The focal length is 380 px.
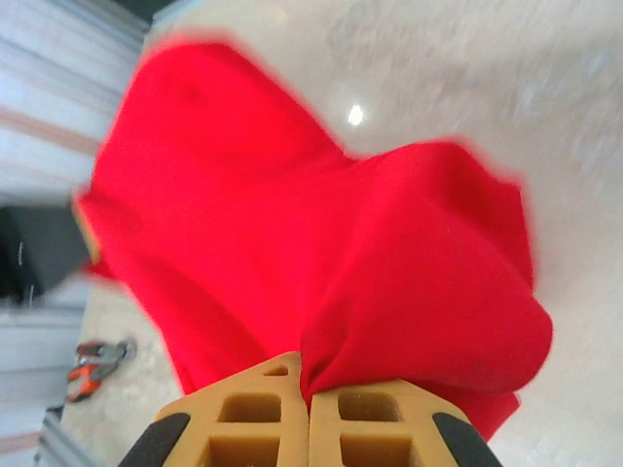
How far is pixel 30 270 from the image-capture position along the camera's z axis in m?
0.218

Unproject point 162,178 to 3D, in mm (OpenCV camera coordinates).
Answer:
(-74, -27, 192)

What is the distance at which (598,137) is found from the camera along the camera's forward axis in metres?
0.248

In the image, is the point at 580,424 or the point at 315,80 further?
the point at 315,80

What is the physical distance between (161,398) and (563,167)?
489 millimetres

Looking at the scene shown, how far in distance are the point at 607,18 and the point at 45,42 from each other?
0.775m

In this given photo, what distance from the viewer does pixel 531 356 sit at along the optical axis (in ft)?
0.312

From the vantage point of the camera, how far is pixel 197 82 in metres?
0.207

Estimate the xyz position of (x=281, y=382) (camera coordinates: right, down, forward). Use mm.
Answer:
(-5, 30, 75)

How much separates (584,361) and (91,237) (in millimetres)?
304

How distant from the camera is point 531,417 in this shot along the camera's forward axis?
0.241 metres

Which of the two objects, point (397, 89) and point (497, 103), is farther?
point (397, 89)

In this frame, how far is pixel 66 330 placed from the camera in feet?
2.252

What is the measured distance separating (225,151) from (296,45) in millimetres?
315

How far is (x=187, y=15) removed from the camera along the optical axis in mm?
631

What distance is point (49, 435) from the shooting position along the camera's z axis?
2.113ft

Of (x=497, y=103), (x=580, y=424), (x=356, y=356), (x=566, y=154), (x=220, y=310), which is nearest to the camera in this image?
(x=356, y=356)
